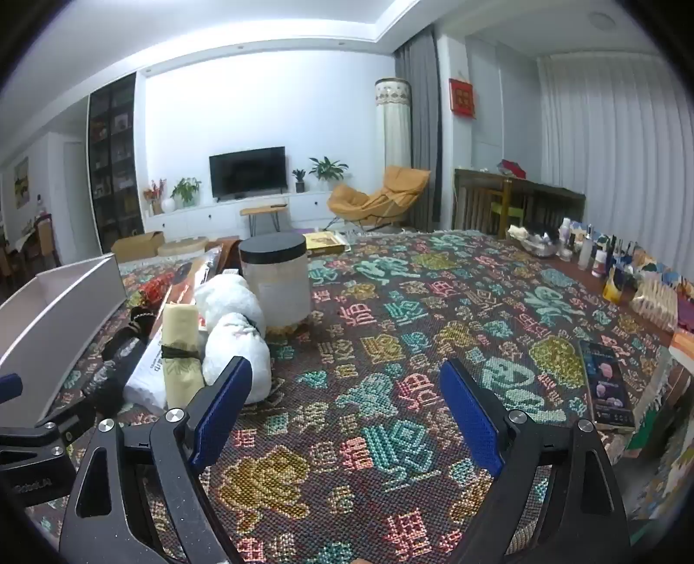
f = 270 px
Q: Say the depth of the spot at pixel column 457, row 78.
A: 6 feet
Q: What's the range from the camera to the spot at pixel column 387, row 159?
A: 8 feet
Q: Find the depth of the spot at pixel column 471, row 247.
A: 2 feet
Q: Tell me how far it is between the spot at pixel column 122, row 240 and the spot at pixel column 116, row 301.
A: 9 feet
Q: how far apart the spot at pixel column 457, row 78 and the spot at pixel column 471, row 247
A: 8 feet
